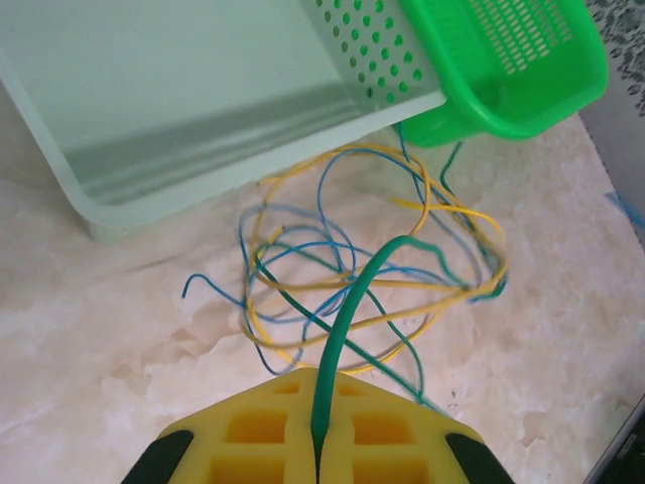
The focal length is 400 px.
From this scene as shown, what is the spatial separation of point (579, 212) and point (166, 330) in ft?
1.633

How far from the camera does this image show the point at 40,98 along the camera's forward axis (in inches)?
9.02

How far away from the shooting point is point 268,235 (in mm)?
280

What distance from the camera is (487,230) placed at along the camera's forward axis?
39.4cm

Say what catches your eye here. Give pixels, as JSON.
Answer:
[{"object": "green cable", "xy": [348, 313]}]

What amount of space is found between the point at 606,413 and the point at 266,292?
39.4cm

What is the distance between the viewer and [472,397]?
1.084 ft

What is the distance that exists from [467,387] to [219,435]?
31.6cm

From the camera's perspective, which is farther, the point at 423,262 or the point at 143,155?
the point at 423,262

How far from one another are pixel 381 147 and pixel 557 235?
0.829 feet

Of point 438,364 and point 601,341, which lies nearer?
point 438,364

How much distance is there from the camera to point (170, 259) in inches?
9.61

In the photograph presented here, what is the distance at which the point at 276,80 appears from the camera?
0.313 m

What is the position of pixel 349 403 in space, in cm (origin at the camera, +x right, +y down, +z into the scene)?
(0.6, 3.0, 7.4)

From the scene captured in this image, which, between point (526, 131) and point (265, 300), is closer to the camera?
point (265, 300)

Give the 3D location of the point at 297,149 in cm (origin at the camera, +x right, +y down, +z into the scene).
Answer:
(-0.9, -5.0, 20.8)

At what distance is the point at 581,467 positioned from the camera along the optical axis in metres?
0.371

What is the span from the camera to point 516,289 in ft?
1.289
